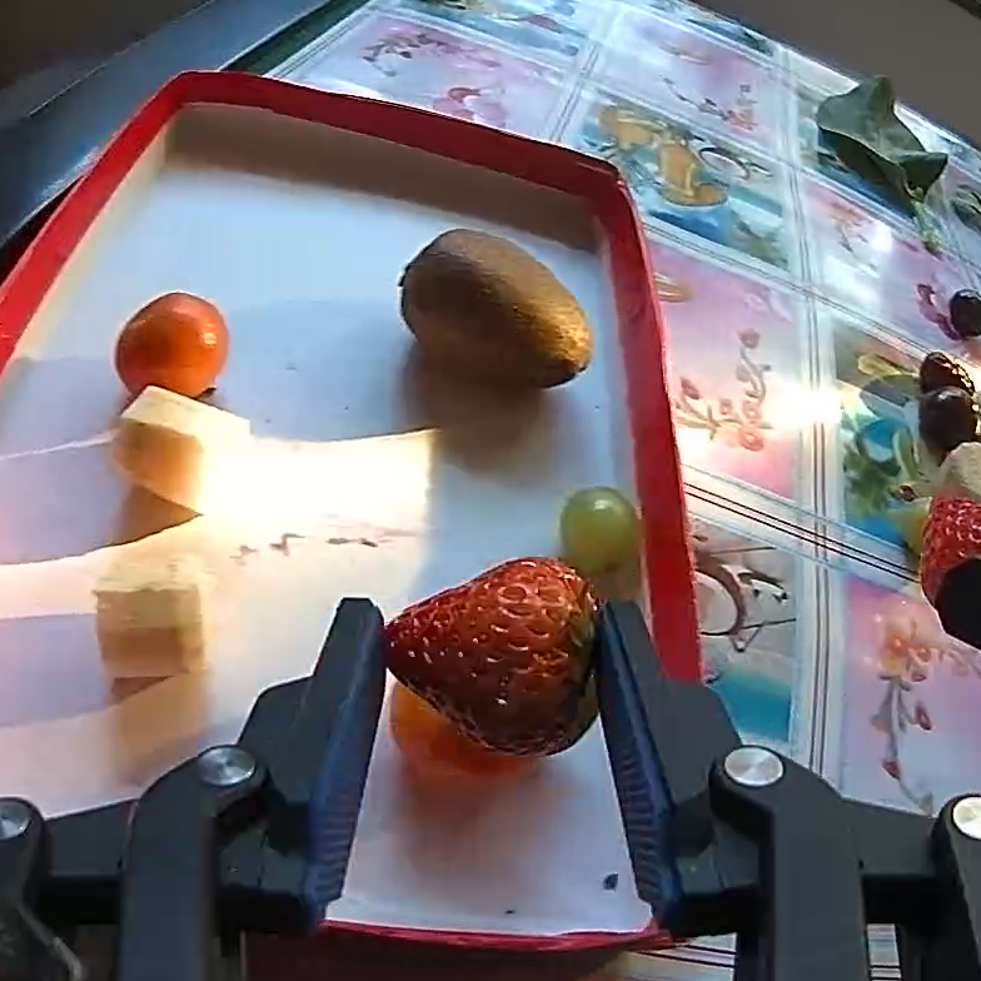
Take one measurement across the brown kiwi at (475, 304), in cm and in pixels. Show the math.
Actual size ≈ 5.8 cm
Endpoints: (421, 250), (556, 385)
Apparent size = √((556 − 421)² + (385 − 250)²) = 191 px
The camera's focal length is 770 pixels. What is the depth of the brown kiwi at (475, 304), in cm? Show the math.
Depth = focal length × actual size ÷ apparent size = 770 × 5.8 ÷ 191 = 23.4 cm
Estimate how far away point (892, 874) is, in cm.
6.4
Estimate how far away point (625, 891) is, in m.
0.158
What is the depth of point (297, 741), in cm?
8.5
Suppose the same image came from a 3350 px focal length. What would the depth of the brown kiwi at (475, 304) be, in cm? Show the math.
Depth = focal length × actual size ÷ apparent size = 3350 × 5.8 ÷ 191 = 101.7 cm
